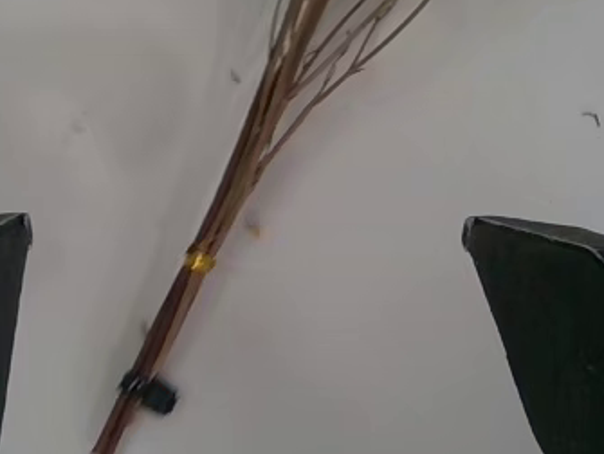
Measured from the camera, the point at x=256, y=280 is 22.0 centimeters away.
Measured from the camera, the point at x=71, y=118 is 21.4 centimeters away.
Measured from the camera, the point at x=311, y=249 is 22.9 centimeters away.
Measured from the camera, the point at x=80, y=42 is 22.2 centimeters away.
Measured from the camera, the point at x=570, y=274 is 8.6 centimeters away.
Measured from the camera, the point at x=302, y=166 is 23.7 centimeters away.
